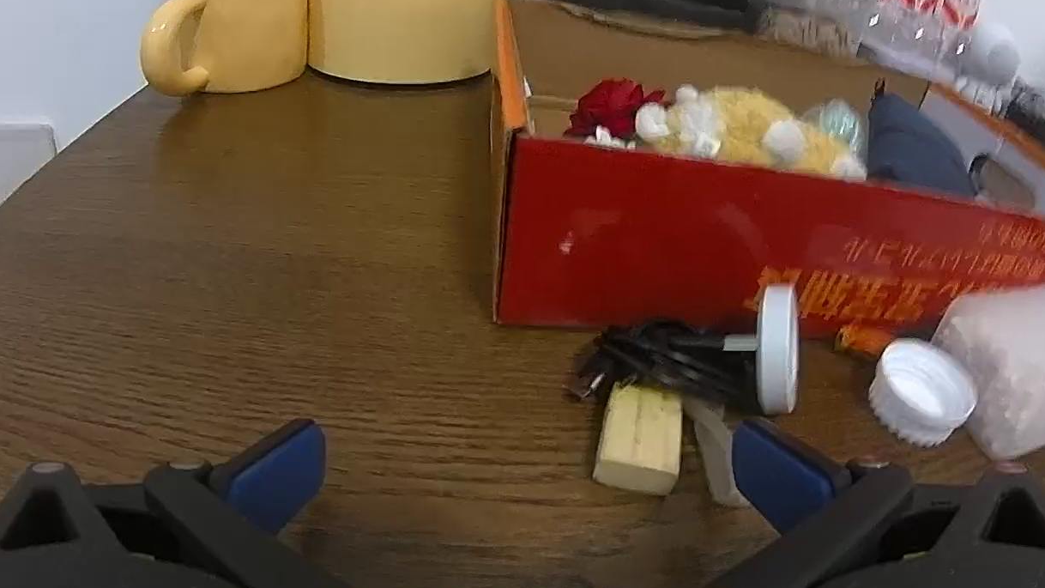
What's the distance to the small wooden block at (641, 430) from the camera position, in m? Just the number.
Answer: 0.169
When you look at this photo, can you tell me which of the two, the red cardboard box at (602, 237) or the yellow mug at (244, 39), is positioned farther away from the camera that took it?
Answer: yellow mug
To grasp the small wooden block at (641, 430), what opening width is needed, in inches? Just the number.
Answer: 0.9
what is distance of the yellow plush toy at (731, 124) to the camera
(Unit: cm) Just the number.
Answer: 21.8
